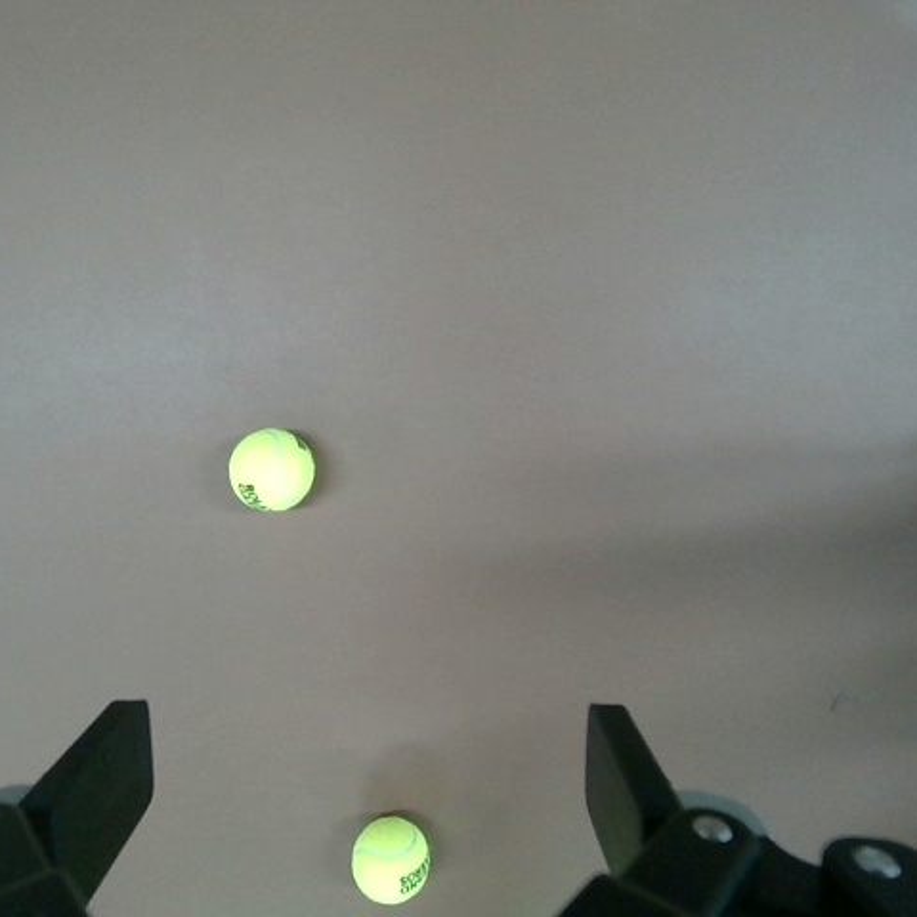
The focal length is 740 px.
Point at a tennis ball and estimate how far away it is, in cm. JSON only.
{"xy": [390, 849], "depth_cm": 62.7}
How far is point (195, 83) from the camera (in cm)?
60.9
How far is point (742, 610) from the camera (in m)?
0.660
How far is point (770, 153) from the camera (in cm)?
62.0
